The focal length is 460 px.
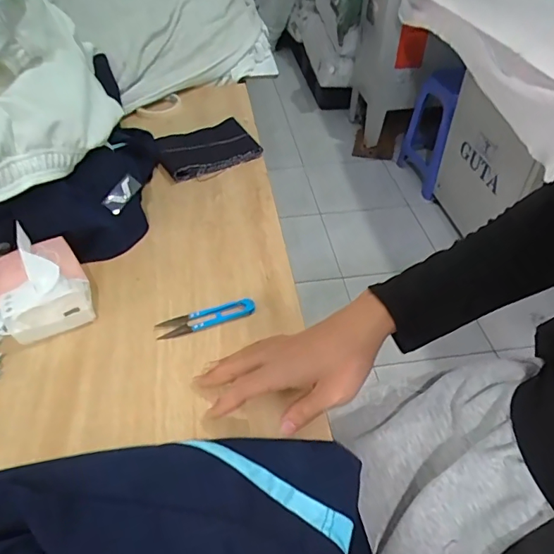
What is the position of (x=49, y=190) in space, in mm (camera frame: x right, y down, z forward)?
(-299, -113, 610)

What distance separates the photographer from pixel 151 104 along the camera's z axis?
3.204 feet

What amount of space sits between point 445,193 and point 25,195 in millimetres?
1678

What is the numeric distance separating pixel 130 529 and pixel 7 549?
91 mm

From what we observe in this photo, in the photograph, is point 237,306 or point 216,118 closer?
point 237,306

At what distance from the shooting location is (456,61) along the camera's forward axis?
205.3 centimetres

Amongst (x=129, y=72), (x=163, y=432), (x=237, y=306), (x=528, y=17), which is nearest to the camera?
(x=163, y=432)

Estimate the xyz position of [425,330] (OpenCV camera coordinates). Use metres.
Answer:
(0.146, 0.053, 0.457)

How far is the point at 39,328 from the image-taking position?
0.540m

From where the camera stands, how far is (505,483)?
1.208 ft

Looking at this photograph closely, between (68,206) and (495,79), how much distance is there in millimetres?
1154

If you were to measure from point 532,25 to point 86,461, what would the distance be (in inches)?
75.21

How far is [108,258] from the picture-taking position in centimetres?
66.2

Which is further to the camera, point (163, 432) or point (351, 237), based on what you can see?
point (351, 237)

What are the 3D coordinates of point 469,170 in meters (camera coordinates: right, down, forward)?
(0.714, -0.393, 1.719)

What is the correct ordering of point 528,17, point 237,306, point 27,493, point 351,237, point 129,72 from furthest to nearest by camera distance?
point 351,237
point 528,17
point 129,72
point 237,306
point 27,493

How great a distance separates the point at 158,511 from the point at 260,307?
258 millimetres

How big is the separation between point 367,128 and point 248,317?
1907 mm

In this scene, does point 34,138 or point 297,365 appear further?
point 34,138

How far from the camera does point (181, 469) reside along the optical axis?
415 mm

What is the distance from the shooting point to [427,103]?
2.091 metres

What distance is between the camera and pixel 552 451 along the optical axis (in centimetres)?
34.4

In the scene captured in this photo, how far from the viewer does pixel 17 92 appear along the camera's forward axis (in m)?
0.591
